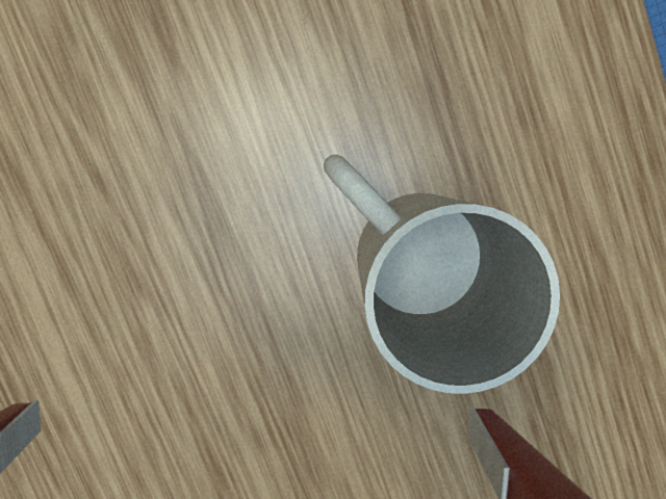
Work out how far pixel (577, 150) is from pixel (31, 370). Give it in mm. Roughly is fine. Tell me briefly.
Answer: That's roughly 324 mm.
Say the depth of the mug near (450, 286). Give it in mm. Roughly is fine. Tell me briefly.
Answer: Somewhere near 299 mm.
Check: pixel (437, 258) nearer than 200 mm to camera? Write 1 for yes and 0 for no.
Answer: 0
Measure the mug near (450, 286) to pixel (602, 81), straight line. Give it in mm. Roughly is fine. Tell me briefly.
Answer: Just about 132 mm.
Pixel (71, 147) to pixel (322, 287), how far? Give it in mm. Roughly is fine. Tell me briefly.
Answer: Straight line: 154 mm.
